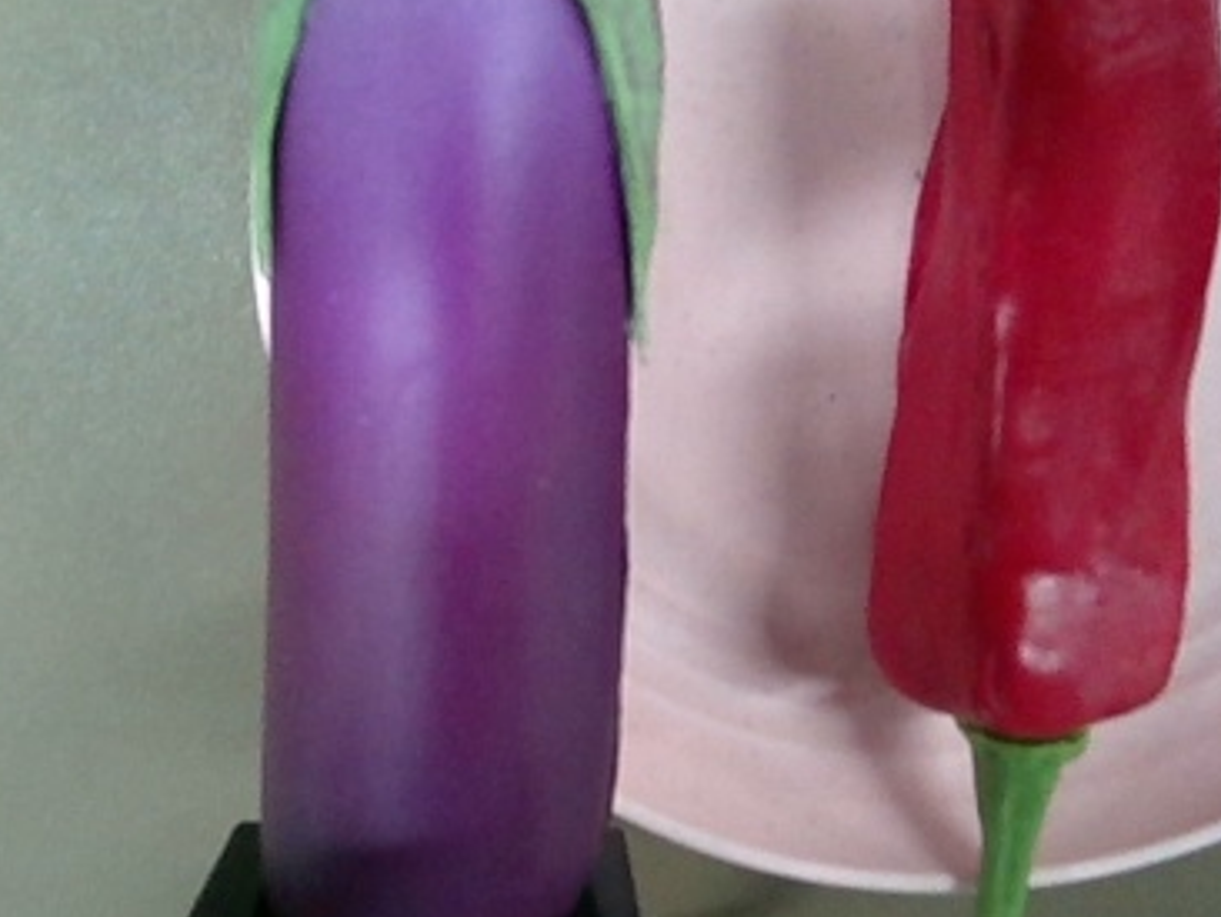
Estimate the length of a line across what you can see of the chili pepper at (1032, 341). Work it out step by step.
Real size ≈ 3.7 cm
Opposite edges: (906, 330), (1195, 356)
Size in the image = √((1195 - 906)² + (356 - 330)²) = 290 px
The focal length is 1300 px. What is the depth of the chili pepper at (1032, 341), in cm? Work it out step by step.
Distance from the camera = focal length × real size / size in the image = 1300 × 3.7 / 290 = 16.6 cm
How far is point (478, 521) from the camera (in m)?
0.112
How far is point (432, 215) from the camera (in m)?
0.106
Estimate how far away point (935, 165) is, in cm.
18.7
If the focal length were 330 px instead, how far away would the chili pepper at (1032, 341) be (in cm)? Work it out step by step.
Distance from the camera = focal length × real size / size in the image = 330 × 3.7 / 290 = 4.2 cm
